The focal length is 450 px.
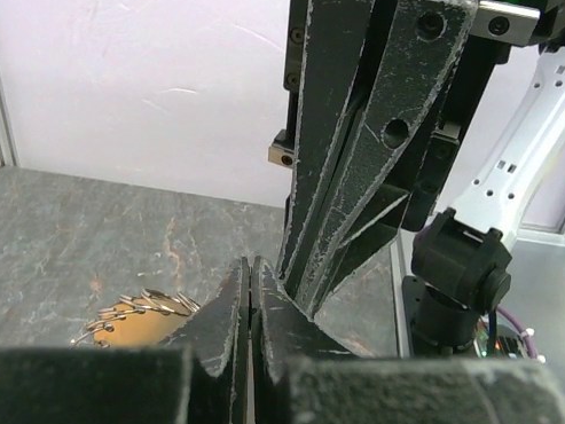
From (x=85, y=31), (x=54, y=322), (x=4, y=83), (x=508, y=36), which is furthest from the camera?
(x=4, y=83)

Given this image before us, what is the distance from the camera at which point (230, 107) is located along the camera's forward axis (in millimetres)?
740

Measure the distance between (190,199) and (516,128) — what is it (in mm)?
498

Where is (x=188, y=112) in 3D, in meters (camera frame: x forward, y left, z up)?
(0.756, 0.160, 0.168)

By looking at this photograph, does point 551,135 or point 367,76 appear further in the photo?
point 551,135

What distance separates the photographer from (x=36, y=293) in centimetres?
52.0

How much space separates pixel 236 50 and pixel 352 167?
0.605m

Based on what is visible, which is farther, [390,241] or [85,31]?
[85,31]

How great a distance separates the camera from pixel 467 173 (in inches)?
29.58

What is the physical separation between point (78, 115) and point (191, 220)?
1.006 ft

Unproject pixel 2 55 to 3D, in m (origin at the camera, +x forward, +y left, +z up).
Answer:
(0.753, 0.489, 0.274)

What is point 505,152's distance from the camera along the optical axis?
1.442ft

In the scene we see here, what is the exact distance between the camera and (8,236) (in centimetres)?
61.4

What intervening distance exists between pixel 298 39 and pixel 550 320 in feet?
1.829

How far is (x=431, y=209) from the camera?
0.193 metres

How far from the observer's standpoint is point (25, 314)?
0.490 meters

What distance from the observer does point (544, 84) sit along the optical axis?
437 mm
